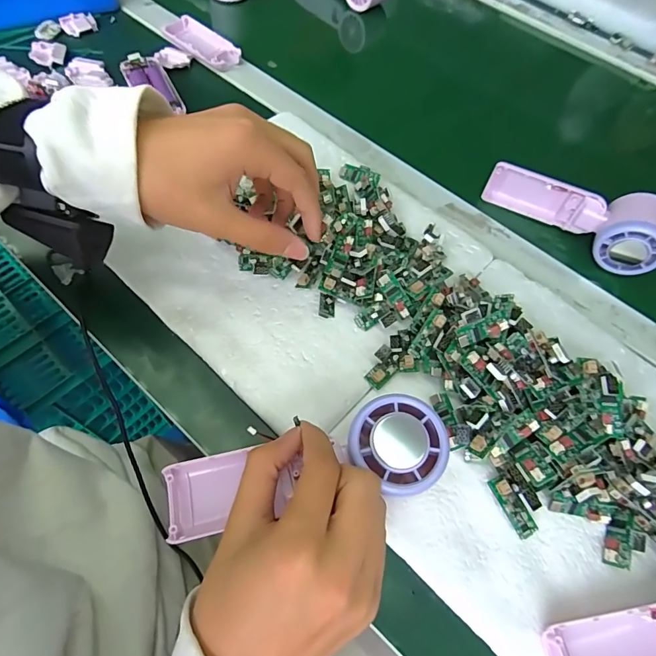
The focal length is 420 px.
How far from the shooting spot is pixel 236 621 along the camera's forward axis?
18.8cm

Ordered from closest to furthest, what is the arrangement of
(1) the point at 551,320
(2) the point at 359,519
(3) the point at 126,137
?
(2) the point at 359,519
(3) the point at 126,137
(1) the point at 551,320

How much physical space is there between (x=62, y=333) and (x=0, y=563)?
0.553 meters

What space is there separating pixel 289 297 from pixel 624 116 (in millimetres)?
780

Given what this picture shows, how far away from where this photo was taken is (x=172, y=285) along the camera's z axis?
33.9cm

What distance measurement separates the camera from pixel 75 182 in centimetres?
23.6

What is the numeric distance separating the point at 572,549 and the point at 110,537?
324 mm

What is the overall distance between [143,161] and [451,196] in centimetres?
30.0

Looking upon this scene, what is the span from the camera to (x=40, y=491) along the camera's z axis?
0.300 meters

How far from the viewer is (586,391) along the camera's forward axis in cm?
29.2

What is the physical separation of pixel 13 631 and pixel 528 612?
28.5cm

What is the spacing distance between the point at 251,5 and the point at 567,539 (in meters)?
1.174

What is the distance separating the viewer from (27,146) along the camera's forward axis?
0.764 ft

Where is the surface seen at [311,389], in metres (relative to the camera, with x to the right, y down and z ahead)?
(-0.013, 0.045, 0.303)

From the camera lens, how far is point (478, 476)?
28.3cm

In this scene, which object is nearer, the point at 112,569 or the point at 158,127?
the point at 158,127

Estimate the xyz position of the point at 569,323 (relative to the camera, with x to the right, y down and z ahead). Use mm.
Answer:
(200, -3, 351)

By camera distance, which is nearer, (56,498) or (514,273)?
(56,498)

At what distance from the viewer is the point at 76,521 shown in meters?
0.307

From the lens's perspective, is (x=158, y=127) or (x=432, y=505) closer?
(x=158, y=127)

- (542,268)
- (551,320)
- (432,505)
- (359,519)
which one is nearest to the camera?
(359,519)

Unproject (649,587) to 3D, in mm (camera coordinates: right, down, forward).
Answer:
(197, 159, 259)

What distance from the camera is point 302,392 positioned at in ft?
0.992
